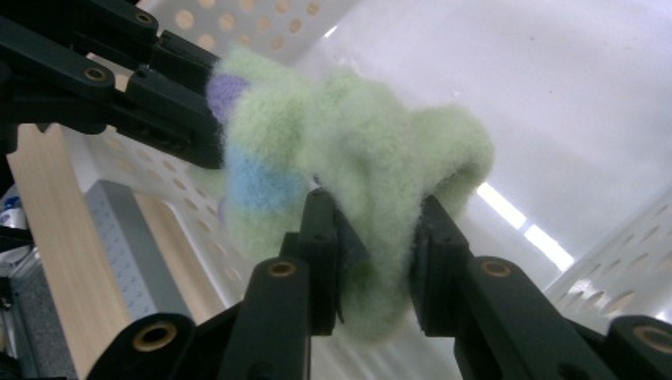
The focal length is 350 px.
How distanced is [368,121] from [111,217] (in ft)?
0.343

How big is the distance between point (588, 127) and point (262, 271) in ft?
0.520

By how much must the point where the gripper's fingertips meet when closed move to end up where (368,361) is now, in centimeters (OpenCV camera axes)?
(0.6, 6.9, 4.3)

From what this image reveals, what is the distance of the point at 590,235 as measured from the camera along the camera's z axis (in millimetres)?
140

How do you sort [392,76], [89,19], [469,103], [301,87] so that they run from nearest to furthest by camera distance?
[301,87], [89,19], [469,103], [392,76]

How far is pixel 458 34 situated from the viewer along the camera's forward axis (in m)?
0.186

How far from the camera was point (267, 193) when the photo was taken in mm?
91

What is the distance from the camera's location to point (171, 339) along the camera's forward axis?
5.5 centimetres

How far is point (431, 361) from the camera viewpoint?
0.145m

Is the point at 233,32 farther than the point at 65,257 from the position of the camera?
No

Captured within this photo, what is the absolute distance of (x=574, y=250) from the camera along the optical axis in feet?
0.460

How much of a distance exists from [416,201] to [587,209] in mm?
106

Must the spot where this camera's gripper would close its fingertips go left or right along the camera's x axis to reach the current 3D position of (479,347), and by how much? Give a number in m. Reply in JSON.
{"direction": "right", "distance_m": 0.018}

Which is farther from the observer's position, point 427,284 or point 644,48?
point 644,48

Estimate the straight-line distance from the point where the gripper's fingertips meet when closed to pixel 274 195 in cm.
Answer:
3.3

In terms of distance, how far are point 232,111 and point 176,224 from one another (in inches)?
5.75

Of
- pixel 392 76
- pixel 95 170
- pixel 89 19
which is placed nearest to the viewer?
pixel 89 19

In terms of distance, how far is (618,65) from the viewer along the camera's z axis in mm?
154

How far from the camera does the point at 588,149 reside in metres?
0.149

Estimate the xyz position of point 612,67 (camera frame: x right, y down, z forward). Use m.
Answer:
(0.126, -0.056, 0.155)

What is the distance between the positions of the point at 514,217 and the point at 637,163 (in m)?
0.052

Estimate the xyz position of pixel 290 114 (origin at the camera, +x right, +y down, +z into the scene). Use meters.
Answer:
(-0.012, -0.020, 0.091)

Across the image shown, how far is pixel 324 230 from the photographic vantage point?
0.074m

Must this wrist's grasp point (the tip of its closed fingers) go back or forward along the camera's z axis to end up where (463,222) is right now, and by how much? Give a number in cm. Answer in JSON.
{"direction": "forward", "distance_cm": 4.6}

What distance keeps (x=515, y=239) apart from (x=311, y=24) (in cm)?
16.8

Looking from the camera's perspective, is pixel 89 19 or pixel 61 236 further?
pixel 61 236

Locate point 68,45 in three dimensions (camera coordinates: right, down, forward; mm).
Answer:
(-91, -50, 117)
